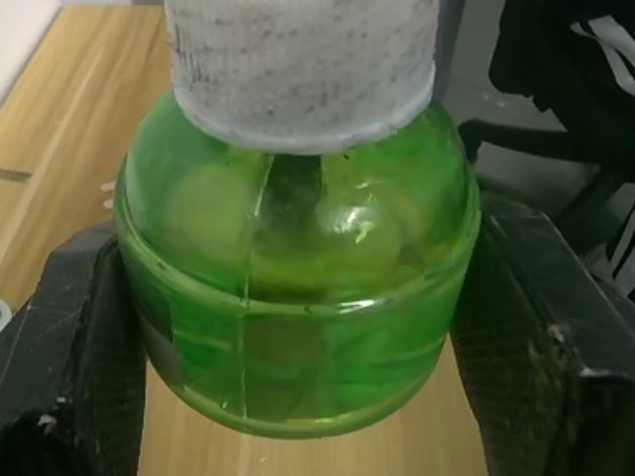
> Work out how far point [474, 278] is from the camera's viewpoint. No need to be exact.
I'd say 83 mm.
> Work out how far point [118, 36] is from the camera's viewpoint. No need to be exact.
I'd say 493 mm.
> Work out how far point [156, 317] is from the camera's viewpoint. No need to be exact.
I'd say 76 mm.
> Work out how far point [346, 423] is from the camera's viewpoint. No need to be exact.
I'd say 84 mm.
> Work out how far point [129, 79] is from the camera's viewpoint. No need to be exact.
I'd say 458 mm.
> Work out how far point [233, 65] is from the camera's viewpoint. No need to be exact.
I'd say 59 mm.
> How far does the camera sit from point [558, 23]? No need to be exact.
893 mm.
